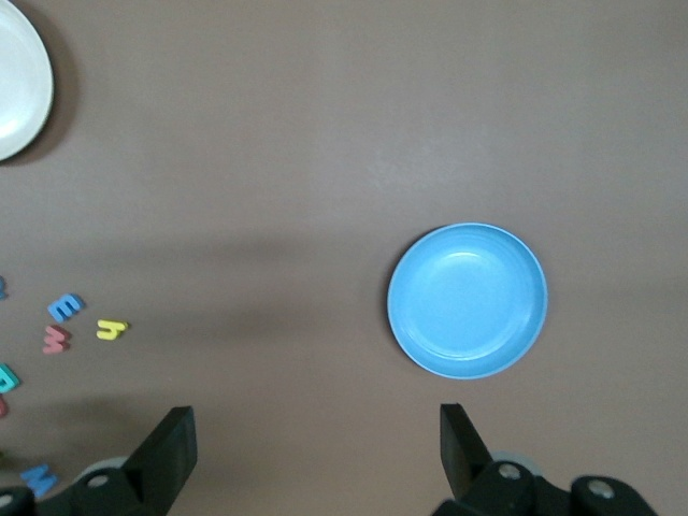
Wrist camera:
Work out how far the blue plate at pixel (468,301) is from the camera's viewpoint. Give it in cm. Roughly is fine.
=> About 53 cm
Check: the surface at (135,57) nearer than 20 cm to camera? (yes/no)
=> No
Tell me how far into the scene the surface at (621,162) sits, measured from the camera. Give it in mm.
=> About 514 mm
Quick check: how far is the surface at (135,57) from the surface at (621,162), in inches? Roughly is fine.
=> About 24 in
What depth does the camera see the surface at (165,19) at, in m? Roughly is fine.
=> About 0.48 m
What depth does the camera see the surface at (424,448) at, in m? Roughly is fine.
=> About 0.56 m
